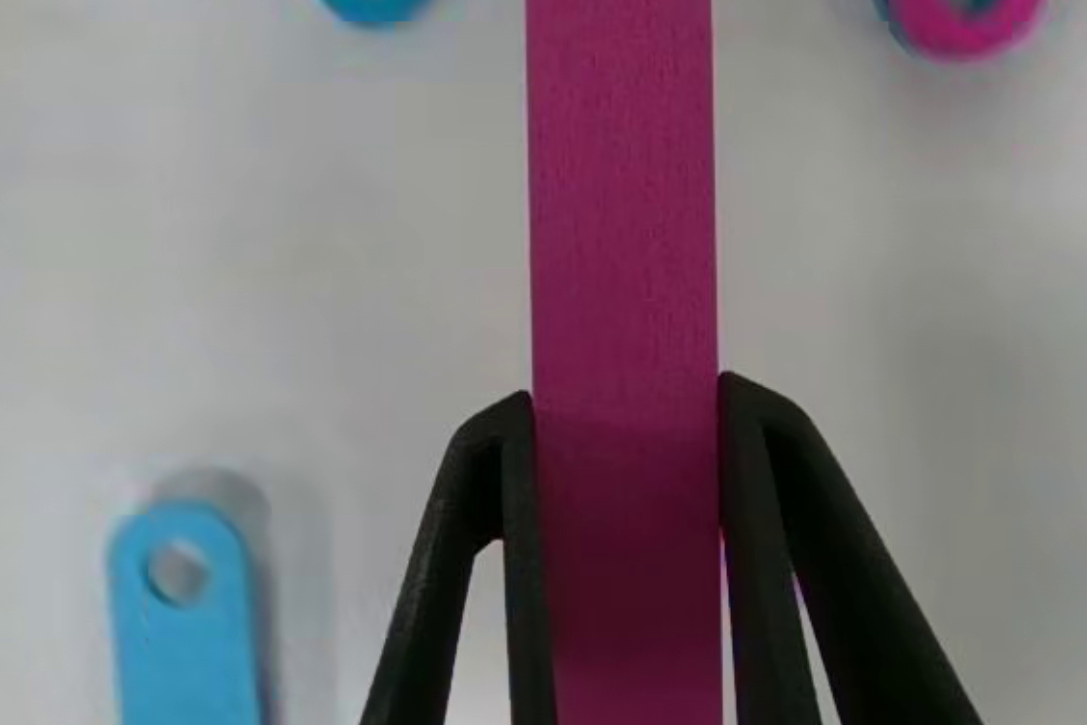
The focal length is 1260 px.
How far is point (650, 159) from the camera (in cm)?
12.4
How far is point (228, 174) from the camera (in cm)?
18.5
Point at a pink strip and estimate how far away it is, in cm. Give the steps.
Position in the image: (621, 161)
Edge pixels: (533, 418), (715, 415)
Apparent size = √((715 - 533)² + (418 - 415)²) = 182 px
True size ≈ 1.8 cm
Depth = focal length × true size / apparent size = 1260 × 1.8 / 182 = 12.5 cm
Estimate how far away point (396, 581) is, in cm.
18.7
